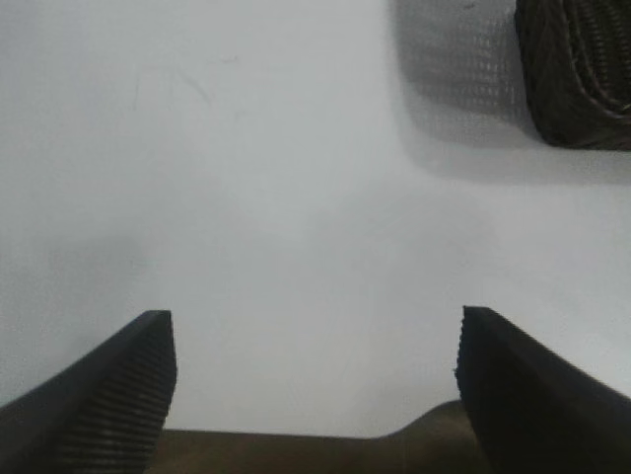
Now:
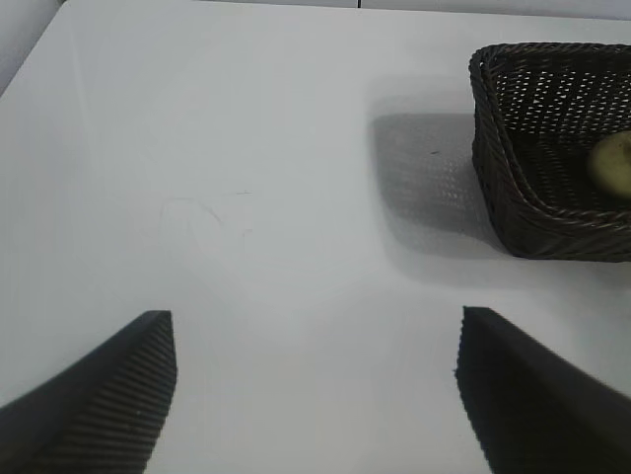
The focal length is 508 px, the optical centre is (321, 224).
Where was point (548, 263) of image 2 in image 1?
[589, 154]
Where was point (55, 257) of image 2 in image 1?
[16, 140]
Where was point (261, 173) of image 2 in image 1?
[255, 33]
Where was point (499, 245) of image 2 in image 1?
[534, 131]
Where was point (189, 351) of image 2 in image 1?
[179, 254]
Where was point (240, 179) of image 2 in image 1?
[229, 41]
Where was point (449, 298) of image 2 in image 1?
[470, 196]
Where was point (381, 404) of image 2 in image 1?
[387, 314]
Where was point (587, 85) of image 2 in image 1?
out of view
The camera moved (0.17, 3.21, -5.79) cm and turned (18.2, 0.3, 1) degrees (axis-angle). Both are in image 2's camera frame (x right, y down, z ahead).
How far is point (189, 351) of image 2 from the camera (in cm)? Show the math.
Same point in image 1: (179, 254)
Lens distortion: small
Corrected for the turn = (179, 254) rotated by (-18.2, -0.3, -1) degrees = (167, 428)
Shift in y = 428 - 351 = 77 px
Pixels from centre = 428 - 224 = 204 px
Depth = (focal length × move down - pixels from centre × move ahead) / shift = (508 × 3.21 - 204 × (-5.79)) / 77 = (1630.68 - (-1181.16)) / 77 = 2811.84 / 77 = 36.5 cm
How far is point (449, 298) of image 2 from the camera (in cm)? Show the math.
Same point in image 1: (470, 196)
Lens distortion: small
Corrected for the turn = (470, 196) rotated by (-18.2, -0.3, -1) degrees = (473, 358)
Shift in y = 358 - 298 = 60 px
Pixels from centre = 358 - 224 = 134 px
Depth = (focal length × move down - pixels from centre × move ahead) / shift = (508 × 3.21 - 134 × (-5.79)) / 60 = (1630.68 - (-775.86)) / 60 = 2406.54 / 60 = 40.1 cm
